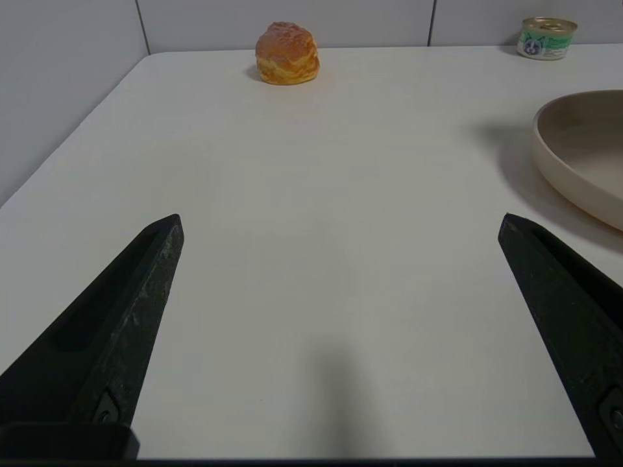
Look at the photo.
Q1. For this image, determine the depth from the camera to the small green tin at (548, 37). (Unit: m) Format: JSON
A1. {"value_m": 0.557}

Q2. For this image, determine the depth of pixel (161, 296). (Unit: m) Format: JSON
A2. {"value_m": 0.111}

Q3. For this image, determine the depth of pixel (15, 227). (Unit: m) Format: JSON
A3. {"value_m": 0.317}

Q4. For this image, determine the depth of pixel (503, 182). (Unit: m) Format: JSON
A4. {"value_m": 0.351}

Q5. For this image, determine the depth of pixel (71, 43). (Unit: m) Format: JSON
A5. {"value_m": 0.440}

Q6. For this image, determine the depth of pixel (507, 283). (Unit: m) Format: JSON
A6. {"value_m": 0.269}

